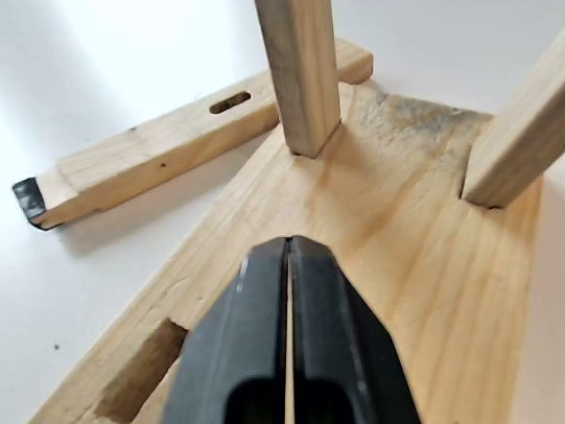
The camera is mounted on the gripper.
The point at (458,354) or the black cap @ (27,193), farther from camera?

black cap @ (27,193)

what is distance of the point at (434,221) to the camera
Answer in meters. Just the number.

0.138

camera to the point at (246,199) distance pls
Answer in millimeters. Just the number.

155

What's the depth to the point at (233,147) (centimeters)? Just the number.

21.4

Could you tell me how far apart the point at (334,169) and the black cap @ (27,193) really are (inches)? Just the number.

6.6

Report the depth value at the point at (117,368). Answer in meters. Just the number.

0.110

